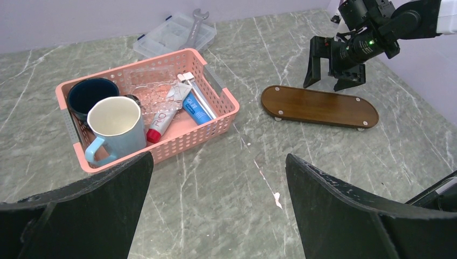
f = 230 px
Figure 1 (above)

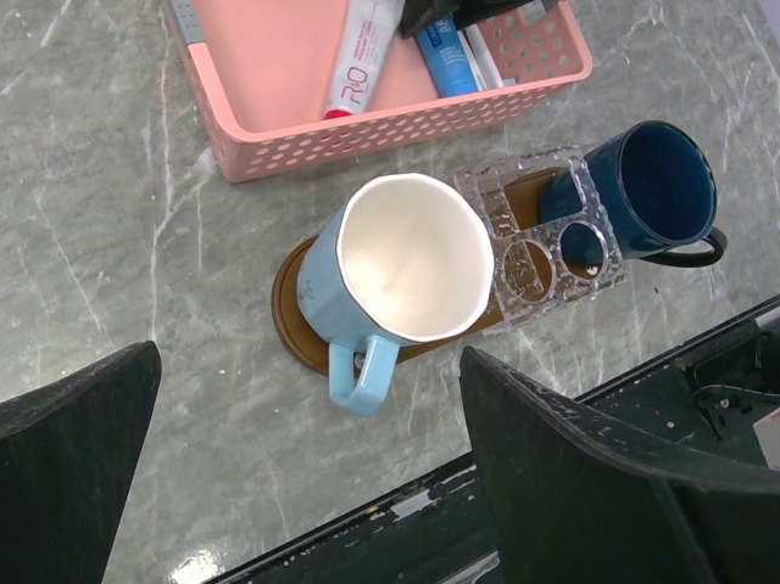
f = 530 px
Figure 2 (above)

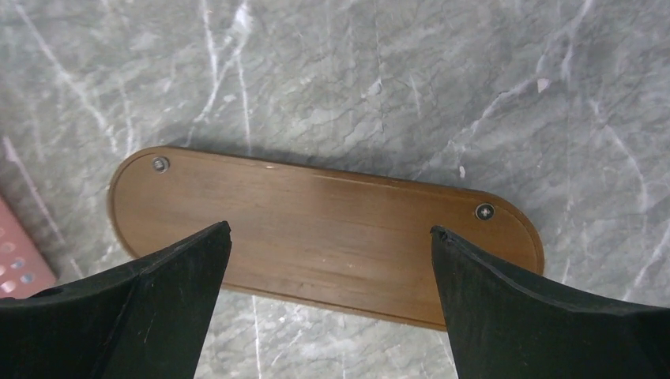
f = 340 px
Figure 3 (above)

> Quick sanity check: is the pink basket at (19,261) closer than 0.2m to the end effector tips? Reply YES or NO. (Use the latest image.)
NO
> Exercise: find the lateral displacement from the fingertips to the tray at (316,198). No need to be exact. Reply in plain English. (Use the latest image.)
That's 0.01m to the left.
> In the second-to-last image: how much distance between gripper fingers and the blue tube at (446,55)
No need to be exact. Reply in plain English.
Estimated at 0.36m.
